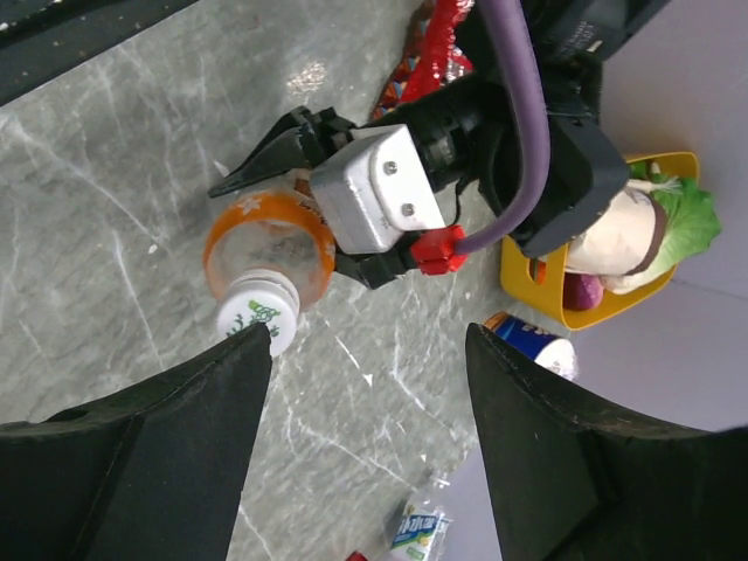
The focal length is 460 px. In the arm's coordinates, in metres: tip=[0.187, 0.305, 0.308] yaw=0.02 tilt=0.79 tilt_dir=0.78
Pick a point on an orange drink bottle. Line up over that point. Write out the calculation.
Orange drink bottle: at (263, 251)
Where the gripper would land: (296, 287)
Gap right in the image ≈ -0.004 m
Gap up in the image ≈ 0.009 m
Image right, in the arm's axes = (cos(yaw), sin(yaw)) = (cos(0.02), sin(0.02)) = (1.000, 0.020)
Image up, in the arm's axes = (-sin(yaw), cos(yaw)) = (-0.020, 1.000)
Move = gap right × image right + gap up × image up = -0.004 × (1.000, 0.020) + 0.009 × (-0.020, 1.000) = (-0.004, 0.009) m
Goal = tip + move = (0.187, 0.305) + (-0.004, 0.009) = (0.183, 0.314) m
Distance to move = √((-0.004)² + 0.009²) = 0.010 m
Lined up already (within 0.02 m)? 0.010 < 0.02, so yes
